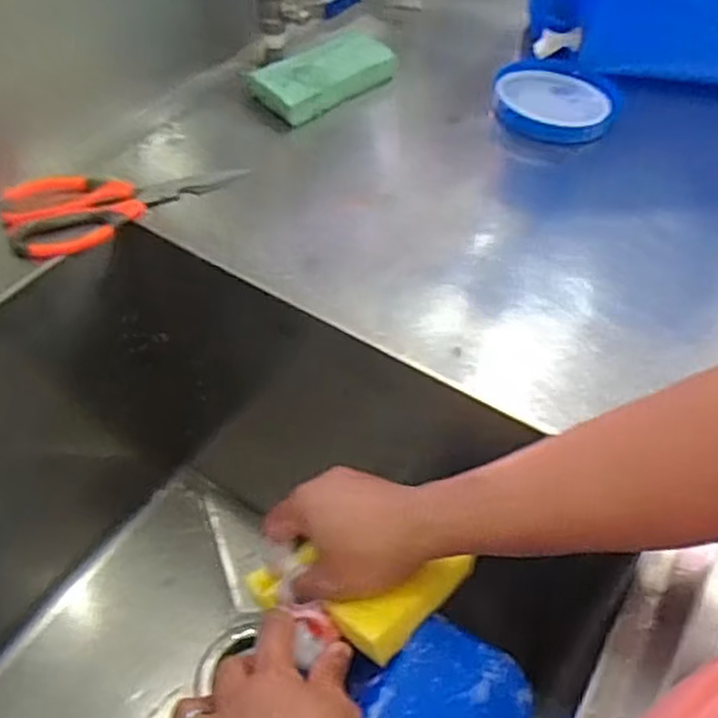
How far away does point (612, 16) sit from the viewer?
28.71 inches

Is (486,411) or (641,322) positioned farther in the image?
(641,322)

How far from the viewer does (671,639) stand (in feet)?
1.284

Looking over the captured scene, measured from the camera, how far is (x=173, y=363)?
690mm

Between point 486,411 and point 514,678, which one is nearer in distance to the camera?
point 514,678

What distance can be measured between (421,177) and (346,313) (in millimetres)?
196

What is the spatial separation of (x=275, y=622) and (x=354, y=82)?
0.521 meters

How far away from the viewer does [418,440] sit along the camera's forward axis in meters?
0.559

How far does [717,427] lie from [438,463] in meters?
0.263

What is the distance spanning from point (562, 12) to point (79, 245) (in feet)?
1.736

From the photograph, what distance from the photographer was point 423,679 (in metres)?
0.419

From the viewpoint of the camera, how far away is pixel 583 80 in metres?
0.755

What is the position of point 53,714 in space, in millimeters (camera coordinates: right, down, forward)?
(-310, 361, 729)

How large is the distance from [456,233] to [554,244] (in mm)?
82

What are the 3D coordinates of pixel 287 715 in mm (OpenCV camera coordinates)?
(-35, 177, 357)

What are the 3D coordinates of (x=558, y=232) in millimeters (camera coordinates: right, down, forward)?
(170, -108, 615)

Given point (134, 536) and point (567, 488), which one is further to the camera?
point (134, 536)

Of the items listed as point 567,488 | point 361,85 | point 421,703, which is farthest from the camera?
point 361,85

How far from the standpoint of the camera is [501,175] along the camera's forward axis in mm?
665

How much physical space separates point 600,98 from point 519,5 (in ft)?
0.868

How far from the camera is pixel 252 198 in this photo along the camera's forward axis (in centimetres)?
61.1

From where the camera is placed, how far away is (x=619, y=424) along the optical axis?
36.1cm

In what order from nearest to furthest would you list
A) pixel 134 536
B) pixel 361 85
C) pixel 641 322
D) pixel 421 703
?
1. pixel 421 703
2. pixel 641 322
3. pixel 361 85
4. pixel 134 536
